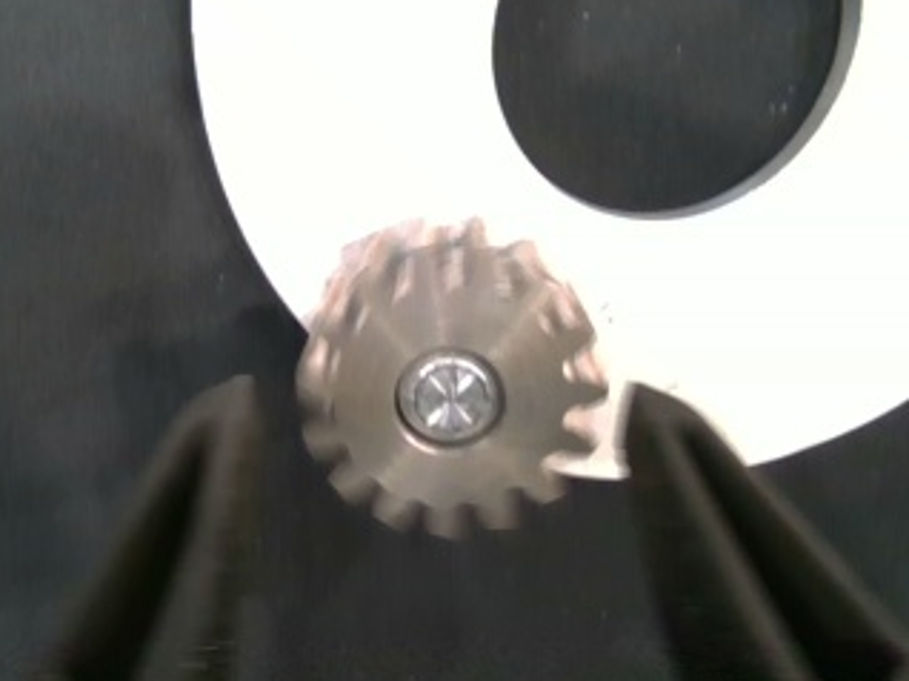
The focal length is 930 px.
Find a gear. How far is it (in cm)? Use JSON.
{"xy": [455, 410], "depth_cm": 12.1}
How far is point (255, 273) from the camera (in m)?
0.159
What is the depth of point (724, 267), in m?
0.144
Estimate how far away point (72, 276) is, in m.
0.162
